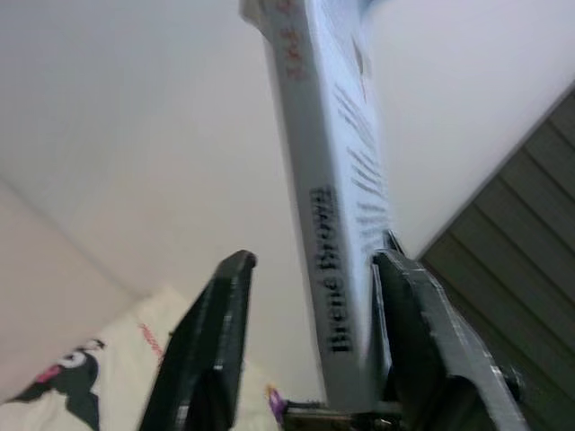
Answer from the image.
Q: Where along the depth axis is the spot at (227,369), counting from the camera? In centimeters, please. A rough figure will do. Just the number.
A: 7
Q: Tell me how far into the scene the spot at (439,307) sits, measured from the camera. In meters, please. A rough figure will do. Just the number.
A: 0.08
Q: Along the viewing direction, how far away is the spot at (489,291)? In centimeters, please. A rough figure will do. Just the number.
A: 90
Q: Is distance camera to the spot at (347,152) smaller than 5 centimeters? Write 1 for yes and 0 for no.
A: 0
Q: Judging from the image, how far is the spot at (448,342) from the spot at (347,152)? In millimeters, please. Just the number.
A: 51
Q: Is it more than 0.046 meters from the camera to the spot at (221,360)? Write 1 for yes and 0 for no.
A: 1
